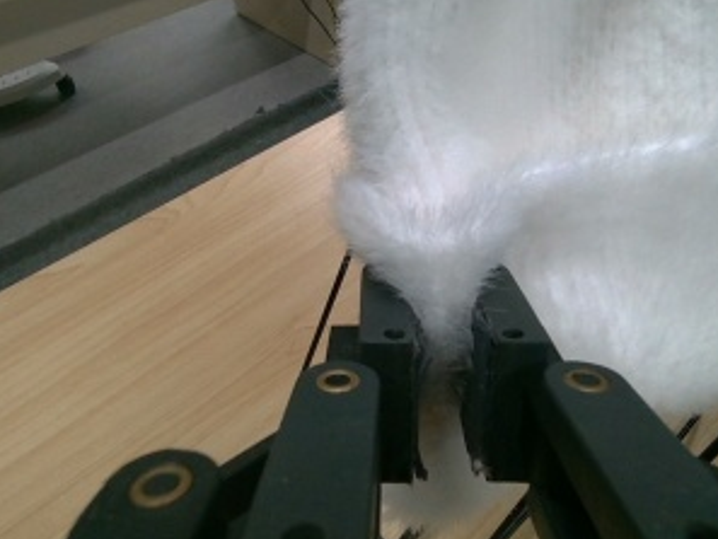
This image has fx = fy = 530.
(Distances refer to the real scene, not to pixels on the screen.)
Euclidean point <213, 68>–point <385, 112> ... 178.9 cm
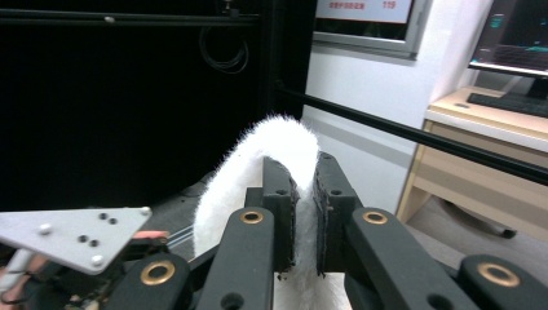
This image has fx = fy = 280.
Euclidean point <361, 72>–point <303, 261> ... 139.6 cm
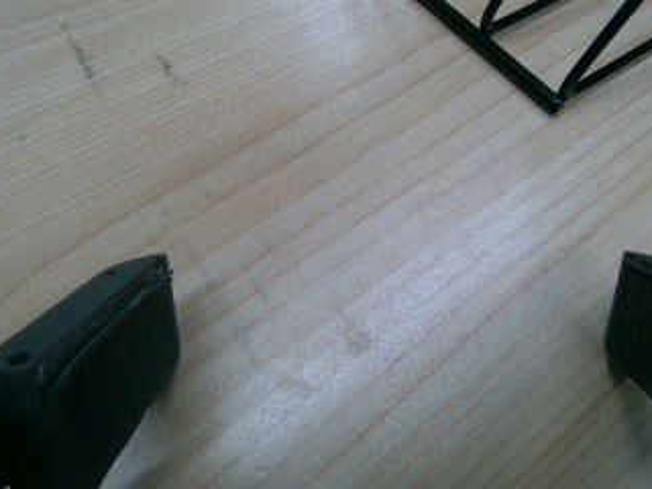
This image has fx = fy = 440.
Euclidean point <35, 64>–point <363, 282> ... 12.6 cm
